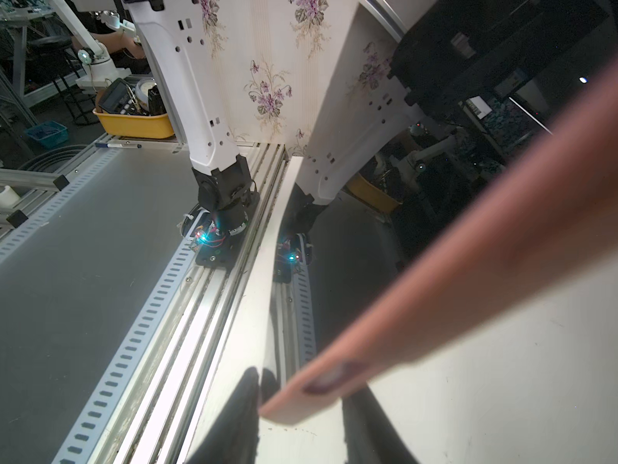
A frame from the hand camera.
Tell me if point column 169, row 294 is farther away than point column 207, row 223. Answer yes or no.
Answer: No
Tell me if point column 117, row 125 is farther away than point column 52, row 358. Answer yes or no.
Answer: Yes
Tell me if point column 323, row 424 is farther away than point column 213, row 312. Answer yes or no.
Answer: No
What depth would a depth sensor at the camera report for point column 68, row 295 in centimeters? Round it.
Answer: 42 cm
